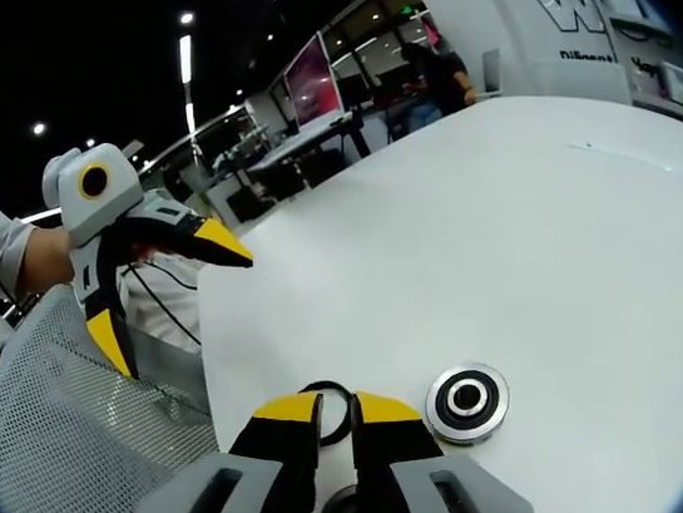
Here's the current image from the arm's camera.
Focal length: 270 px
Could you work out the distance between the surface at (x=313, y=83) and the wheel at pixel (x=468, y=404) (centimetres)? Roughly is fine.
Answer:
I get 76 centimetres.
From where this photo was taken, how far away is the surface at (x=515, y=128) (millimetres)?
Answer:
Approximately 425 millimetres.
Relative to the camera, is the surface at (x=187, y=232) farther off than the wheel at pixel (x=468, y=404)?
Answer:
yes
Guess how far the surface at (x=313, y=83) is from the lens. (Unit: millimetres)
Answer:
615 millimetres from the camera.
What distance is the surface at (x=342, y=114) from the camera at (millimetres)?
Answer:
Estimated at 571 millimetres.
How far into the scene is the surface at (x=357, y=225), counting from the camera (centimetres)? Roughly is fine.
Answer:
Depth: 34 centimetres.
